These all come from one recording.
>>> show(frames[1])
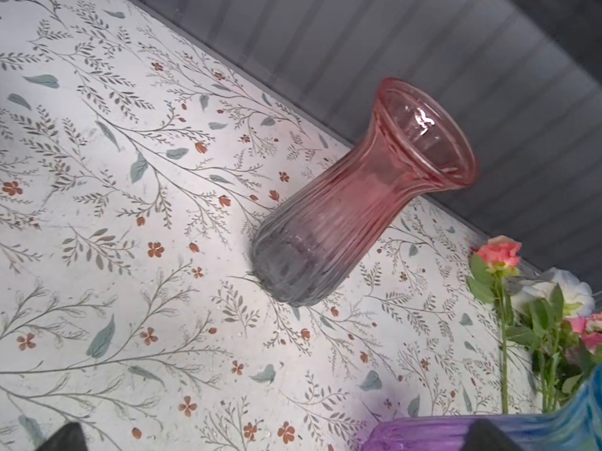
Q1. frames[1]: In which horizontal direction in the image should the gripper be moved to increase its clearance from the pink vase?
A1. Left

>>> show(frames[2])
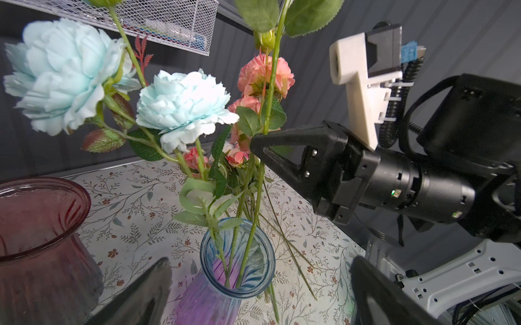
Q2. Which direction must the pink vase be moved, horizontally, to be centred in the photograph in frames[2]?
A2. Right

